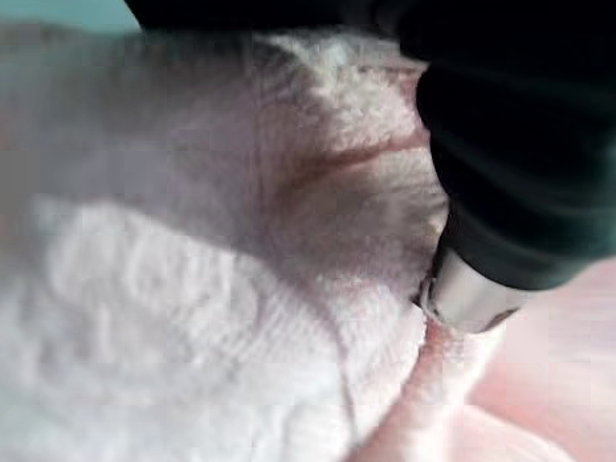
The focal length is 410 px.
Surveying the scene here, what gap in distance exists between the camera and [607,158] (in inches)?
1.98

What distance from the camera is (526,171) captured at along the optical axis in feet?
0.20

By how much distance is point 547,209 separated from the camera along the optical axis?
64 mm

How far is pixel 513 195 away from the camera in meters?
0.07

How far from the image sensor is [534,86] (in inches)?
2.07

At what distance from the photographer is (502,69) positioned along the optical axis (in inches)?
2.11

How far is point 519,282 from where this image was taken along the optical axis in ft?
0.28

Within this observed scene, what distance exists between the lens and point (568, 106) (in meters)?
0.05

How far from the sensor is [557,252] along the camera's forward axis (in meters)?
0.07
